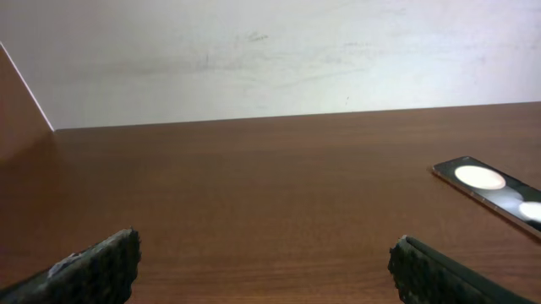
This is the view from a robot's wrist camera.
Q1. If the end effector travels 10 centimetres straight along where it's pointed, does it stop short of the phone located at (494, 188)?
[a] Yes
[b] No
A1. [a]

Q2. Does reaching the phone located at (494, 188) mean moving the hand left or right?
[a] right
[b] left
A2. [a]

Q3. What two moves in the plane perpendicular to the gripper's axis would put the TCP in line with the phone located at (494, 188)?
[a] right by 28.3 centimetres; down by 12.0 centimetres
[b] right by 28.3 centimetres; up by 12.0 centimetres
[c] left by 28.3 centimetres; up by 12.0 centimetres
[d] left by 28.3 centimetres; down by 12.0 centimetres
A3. [a]

